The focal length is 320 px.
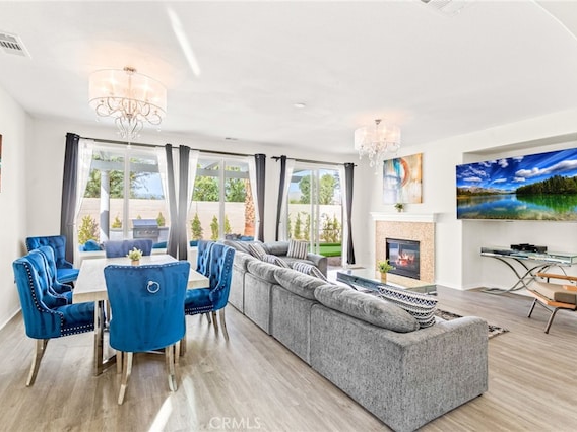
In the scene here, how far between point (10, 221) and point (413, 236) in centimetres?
680

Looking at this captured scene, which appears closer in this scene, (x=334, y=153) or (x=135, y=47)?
(x=135, y=47)

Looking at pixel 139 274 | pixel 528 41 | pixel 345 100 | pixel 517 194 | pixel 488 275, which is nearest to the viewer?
pixel 139 274

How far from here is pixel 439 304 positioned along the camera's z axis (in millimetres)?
4832

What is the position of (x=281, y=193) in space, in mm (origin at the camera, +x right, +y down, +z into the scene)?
(-144, -511, 7114)

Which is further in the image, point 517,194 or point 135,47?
point 517,194

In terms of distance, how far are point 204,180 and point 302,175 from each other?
8.00 ft

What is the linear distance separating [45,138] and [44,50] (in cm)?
287

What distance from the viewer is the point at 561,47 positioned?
276 centimetres

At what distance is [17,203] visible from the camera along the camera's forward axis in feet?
14.8

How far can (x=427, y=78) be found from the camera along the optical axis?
3441 millimetres

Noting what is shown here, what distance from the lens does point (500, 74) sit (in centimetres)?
333

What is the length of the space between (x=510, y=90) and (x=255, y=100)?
309cm

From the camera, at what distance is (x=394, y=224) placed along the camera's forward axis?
7191 mm

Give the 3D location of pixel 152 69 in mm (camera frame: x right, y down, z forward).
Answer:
(-1381, -1497, 3258)

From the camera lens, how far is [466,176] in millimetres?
5685

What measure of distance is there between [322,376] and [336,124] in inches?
153

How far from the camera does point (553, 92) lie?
3.80 m

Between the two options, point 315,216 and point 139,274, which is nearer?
point 139,274

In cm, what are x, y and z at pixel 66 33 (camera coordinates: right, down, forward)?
(-183, -151, 264)

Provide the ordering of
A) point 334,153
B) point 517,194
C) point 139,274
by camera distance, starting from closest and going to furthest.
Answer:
1. point 139,274
2. point 517,194
3. point 334,153

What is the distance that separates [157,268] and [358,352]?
1.55 meters

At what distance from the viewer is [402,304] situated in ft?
7.45
